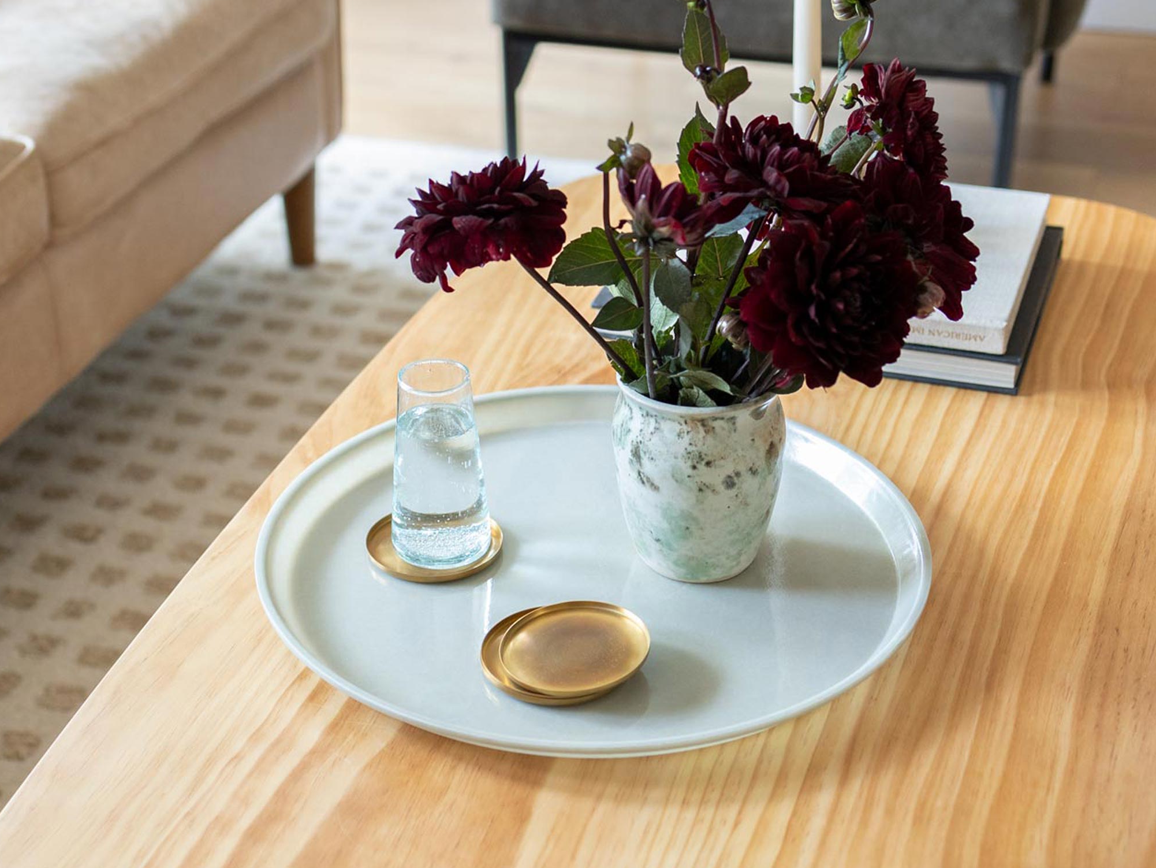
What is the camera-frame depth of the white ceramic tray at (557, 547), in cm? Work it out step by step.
Edges: (255, 568), (930, 568)
True span across the line of sight ≈ 38.3 cm
Apparent span = 930 - 255 = 675 px
Focal length ≈ 1520 px
Distance = focal length · true span / apparent span = 1520 · 38.3 / 675 = 86.2 cm
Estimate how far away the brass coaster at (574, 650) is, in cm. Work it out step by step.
Edges: (499, 650), (649, 650)
True span across the line of sight ≈ 8.0 cm
Apparent span = 649 - 499 = 150 px
Distance = focal length · true span / apparent span = 1520 · 8.0 / 150 = 81.1 cm
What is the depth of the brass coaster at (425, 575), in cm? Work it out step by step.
Edges: (366, 547), (500, 553)
True span across the line of sight ≈ 7.9 cm
Apparent span = √((500 - 366)² + (553 - 547)²) = 134 px
Distance = focal length · true span / apparent span = 1520 · 7.9 / 134 = 89.6 cm
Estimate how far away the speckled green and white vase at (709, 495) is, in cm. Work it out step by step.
Edges: (698, 406), (698, 582)
True span across the line of sight ≈ 9.6 cm
Apparent span = 582 - 406 = 176 px
Distance = focal length · true span / apparent span = 1520 · 9.6 / 176 = 82.9 cm
